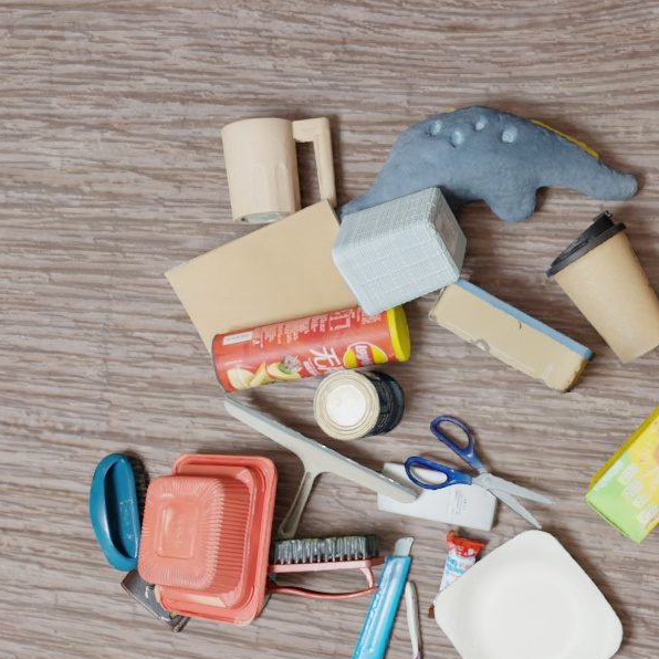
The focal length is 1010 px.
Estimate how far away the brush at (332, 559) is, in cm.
111.8
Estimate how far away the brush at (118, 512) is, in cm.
121.3
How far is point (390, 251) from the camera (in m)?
1.014
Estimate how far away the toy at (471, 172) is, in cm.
109.1
